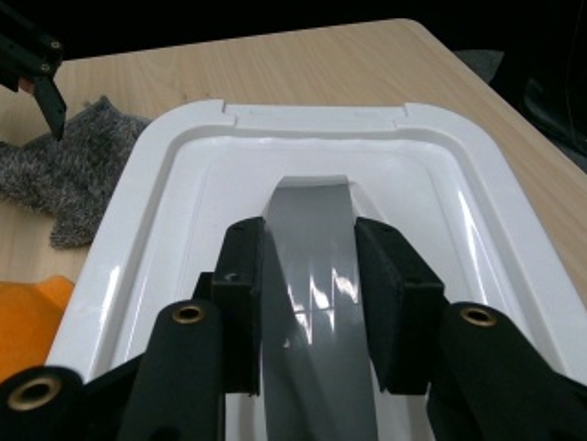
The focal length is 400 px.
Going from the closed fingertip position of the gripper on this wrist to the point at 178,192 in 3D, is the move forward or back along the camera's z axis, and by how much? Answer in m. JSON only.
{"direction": "forward", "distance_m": 0.055}

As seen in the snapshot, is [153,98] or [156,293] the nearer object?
[156,293]

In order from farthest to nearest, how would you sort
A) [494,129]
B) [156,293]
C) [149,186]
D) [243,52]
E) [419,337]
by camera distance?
[243,52], [494,129], [149,186], [156,293], [419,337]

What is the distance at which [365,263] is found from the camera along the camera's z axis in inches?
3.55

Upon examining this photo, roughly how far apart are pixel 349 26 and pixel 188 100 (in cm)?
26.5

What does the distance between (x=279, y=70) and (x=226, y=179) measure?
0.339 metres

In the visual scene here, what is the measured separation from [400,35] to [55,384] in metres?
0.583

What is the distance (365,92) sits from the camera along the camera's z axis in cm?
45.1

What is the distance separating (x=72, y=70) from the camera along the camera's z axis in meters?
0.457

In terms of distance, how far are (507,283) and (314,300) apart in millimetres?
90

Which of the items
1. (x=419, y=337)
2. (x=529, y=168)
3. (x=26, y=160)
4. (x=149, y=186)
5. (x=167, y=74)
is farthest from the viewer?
(x=167, y=74)

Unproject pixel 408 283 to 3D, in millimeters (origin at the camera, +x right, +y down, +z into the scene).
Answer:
(20, 11, 72)

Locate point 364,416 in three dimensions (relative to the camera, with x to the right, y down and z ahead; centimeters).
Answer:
(1.3, 3.7, 7.6)

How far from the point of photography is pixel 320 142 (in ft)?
0.638

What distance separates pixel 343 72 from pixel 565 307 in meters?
0.406

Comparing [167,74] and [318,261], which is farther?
[167,74]

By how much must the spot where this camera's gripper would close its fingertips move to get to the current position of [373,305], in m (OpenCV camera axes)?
(0.015, 0.011, -0.028)

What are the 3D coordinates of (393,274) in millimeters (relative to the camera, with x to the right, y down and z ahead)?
(19, 10, 76)

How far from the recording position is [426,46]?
0.524 meters

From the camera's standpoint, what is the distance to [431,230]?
0.562ft

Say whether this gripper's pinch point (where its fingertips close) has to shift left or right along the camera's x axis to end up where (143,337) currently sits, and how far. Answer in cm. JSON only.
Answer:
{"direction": "left", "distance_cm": 4.5}

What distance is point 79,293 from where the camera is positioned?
0.111 meters

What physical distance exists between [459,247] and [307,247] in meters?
0.098

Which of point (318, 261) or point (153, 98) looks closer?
point (318, 261)

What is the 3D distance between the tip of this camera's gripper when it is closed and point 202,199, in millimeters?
70

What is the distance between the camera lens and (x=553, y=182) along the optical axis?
1.220ft

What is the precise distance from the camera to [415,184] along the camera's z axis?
18.6 centimetres
